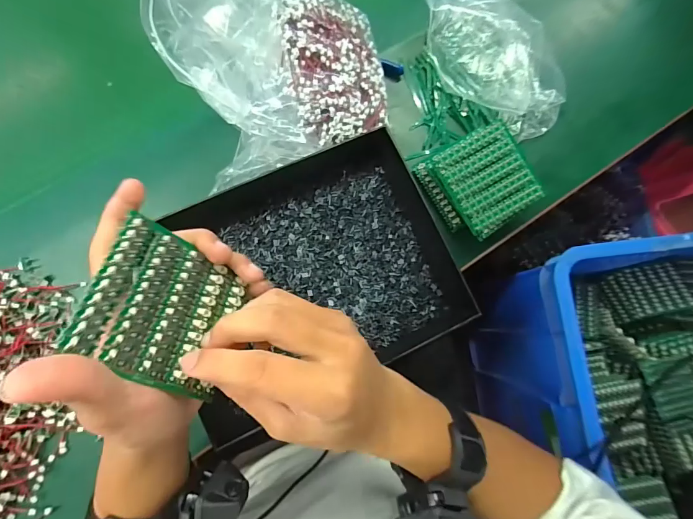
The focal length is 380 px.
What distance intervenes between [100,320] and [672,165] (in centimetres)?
136.4

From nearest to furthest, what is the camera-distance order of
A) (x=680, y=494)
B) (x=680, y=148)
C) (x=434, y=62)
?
(x=434, y=62), (x=680, y=494), (x=680, y=148)

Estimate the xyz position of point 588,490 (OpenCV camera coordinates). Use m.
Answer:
(0.184, 0.175, 0.288)

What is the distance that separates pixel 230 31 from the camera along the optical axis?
373mm

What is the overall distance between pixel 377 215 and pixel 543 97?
0.776ft

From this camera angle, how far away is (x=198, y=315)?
22.9 centimetres

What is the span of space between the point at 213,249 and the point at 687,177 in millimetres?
1254

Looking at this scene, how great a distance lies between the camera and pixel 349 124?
13.62 inches

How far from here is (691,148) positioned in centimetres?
97.1

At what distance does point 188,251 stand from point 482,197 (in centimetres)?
27.7

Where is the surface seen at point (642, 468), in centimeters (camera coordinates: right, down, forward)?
(40.8, 28.8, 52.5)

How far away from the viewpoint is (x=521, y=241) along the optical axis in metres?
0.791

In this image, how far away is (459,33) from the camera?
421mm

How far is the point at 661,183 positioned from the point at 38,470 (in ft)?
4.782

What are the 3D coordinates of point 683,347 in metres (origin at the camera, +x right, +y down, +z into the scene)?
(0.506, 0.133, 0.570)

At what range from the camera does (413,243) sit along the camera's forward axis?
369 millimetres

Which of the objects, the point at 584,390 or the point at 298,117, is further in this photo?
the point at 584,390

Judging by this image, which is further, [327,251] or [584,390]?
[584,390]

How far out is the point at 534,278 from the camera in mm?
514

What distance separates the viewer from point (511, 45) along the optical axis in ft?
1.313

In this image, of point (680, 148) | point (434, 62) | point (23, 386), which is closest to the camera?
point (23, 386)

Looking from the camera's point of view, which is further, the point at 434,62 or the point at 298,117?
the point at 434,62

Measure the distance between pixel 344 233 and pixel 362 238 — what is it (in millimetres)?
18
